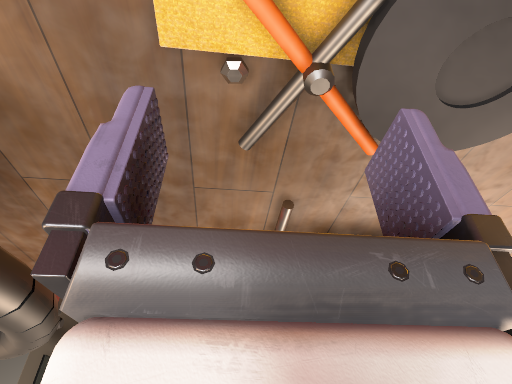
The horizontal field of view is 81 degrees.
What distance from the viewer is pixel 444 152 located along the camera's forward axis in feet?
0.336

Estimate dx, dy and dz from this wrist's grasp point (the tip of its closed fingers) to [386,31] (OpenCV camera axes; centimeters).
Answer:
(11.3, -12.4, 14.8)

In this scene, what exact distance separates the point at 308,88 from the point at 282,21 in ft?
0.223

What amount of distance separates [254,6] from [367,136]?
8.53 inches

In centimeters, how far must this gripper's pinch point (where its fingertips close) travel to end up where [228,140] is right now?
30.8

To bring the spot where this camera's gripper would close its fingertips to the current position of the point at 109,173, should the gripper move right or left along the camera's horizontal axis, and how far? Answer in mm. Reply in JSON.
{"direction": "left", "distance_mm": 49}

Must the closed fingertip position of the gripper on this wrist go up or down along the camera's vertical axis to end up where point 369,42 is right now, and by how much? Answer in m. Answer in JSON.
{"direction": "up", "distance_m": 0.119}

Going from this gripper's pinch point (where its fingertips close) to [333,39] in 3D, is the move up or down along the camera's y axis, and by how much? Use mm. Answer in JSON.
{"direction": "up", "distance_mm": 122}

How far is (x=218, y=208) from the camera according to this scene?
1.869 feet

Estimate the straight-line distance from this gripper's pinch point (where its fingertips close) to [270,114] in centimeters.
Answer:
24.0

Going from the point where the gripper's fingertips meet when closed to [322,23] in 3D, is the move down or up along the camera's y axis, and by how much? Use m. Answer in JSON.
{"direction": "up", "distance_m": 0.141}

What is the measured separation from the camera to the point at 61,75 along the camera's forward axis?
0.345 m

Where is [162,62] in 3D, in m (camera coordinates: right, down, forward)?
(-0.105, -0.145, 0.334)

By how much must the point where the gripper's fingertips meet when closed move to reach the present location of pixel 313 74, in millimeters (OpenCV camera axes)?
(50, -93, 171)

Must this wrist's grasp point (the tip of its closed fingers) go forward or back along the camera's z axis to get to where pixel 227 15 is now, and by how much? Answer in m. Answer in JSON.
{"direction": "forward", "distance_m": 0.157}

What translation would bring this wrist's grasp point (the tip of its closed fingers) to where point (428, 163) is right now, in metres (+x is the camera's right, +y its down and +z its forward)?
(0.050, 0.015, -0.030)

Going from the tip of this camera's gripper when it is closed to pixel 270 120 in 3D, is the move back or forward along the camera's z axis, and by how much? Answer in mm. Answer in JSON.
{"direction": "forward", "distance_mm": 236}

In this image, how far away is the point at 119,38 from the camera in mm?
312

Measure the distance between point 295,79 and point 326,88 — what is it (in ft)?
0.124

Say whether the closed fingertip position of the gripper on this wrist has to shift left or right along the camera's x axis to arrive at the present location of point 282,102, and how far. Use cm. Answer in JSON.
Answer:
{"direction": "right", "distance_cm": 2.3}
